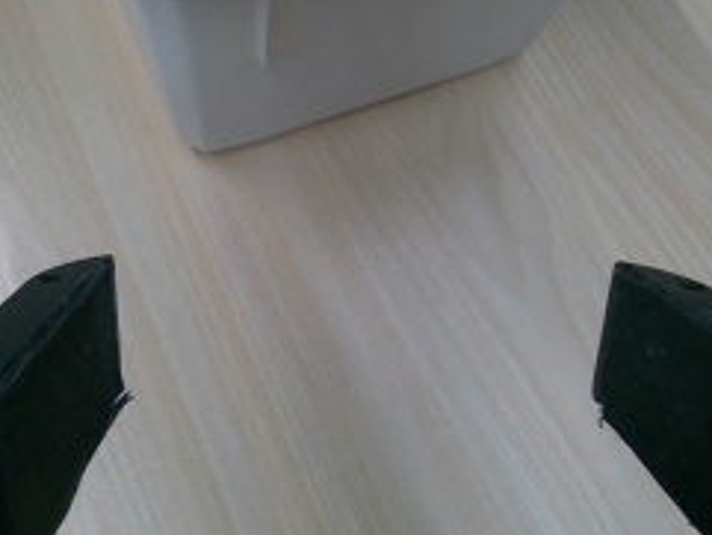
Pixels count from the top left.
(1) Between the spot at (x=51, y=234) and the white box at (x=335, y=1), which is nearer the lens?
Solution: the white box at (x=335, y=1)
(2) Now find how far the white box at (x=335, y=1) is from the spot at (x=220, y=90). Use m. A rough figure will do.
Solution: approximately 0.05 meters
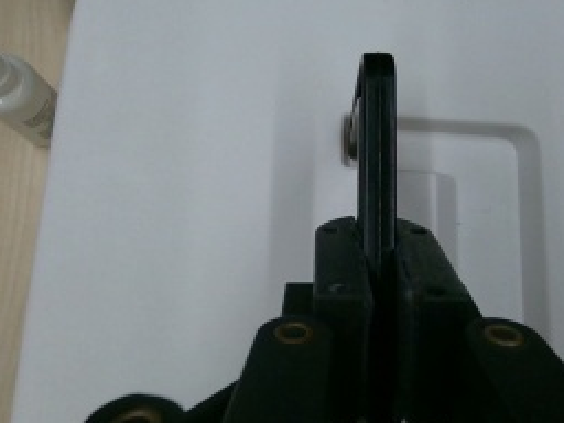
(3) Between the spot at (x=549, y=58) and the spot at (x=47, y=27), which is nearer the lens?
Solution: the spot at (x=549, y=58)
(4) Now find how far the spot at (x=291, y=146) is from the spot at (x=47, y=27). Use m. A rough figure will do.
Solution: approximately 0.23 meters
